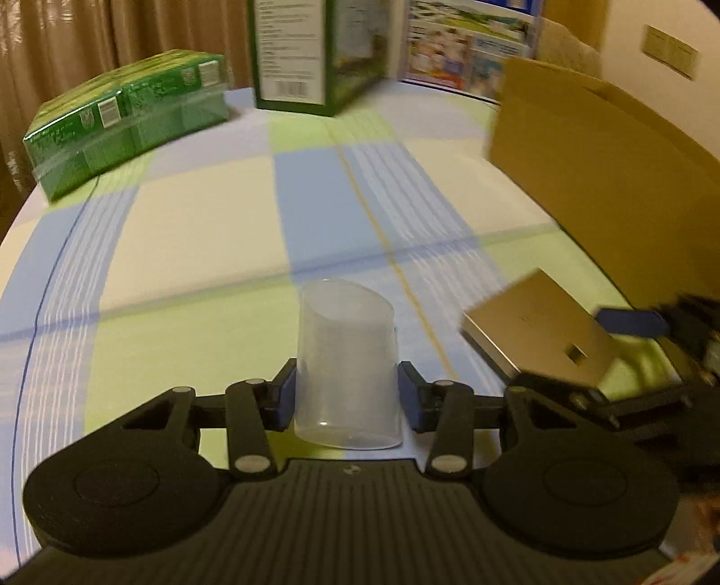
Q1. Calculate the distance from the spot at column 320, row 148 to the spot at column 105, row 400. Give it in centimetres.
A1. 30.4 centimetres

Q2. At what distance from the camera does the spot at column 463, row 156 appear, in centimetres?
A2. 34.4 centimetres

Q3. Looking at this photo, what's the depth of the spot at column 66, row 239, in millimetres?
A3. 237 millimetres

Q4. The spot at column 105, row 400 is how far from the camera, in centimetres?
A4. 15.1 centimetres

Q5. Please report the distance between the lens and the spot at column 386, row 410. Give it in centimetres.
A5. 12.7 centimetres

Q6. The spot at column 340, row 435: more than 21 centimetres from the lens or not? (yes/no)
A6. No

